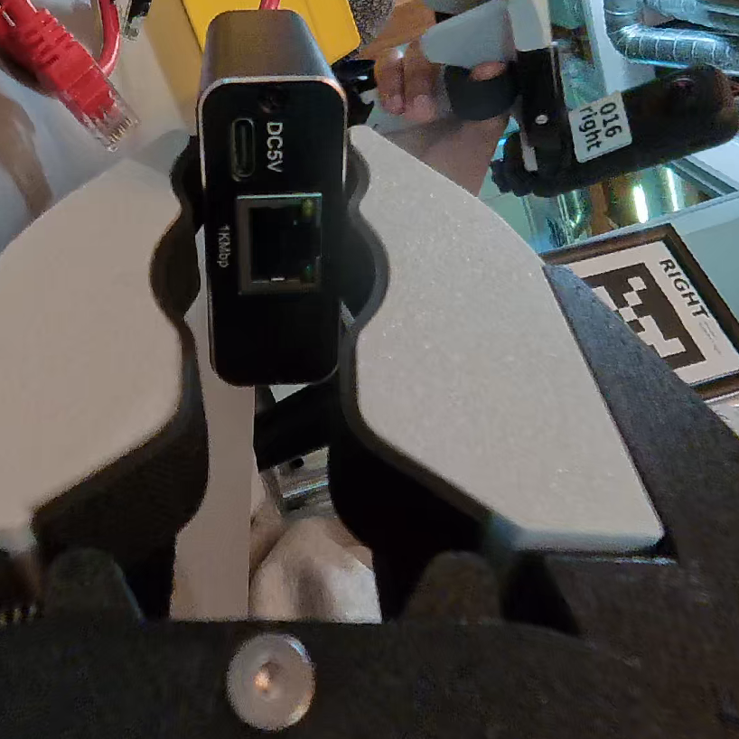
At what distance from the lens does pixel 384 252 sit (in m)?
0.095

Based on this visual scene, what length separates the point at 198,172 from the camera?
0.113 meters

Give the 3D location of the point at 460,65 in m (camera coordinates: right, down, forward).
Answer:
(0.043, -0.148, 0.335)

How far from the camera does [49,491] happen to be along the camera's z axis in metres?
0.068

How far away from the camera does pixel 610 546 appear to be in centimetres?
7.1

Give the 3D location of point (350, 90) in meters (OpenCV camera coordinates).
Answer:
(-0.012, -0.158, 0.386)

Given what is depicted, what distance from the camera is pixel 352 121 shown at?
1.292 feet

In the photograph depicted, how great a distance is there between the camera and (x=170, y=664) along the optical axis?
0.056 m

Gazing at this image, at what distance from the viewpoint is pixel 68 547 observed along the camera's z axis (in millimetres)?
68

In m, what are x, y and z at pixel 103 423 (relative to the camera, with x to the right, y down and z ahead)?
(-0.027, 0.005, 0.074)

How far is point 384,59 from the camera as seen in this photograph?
379 mm

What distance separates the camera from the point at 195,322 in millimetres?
261
